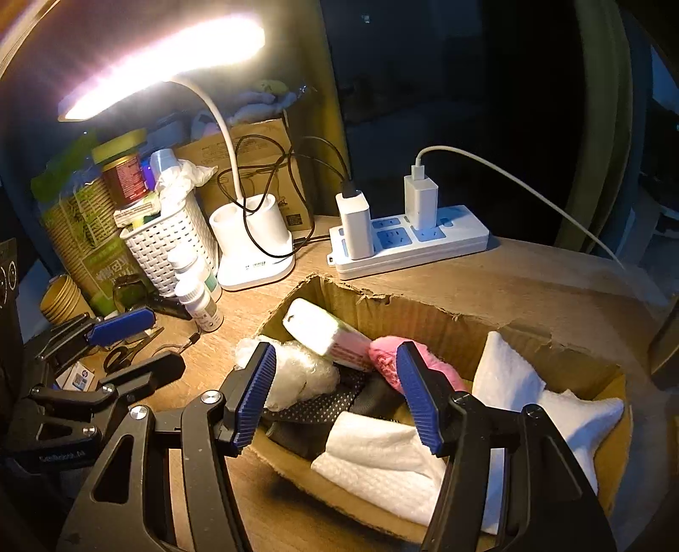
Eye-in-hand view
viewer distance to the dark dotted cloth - 157 mm.
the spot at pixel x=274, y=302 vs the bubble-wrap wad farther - The spot at pixel x=274, y=302.
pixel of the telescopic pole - Not visible.
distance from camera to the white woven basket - 270 mm.
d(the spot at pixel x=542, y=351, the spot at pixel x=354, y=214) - 194 mm.
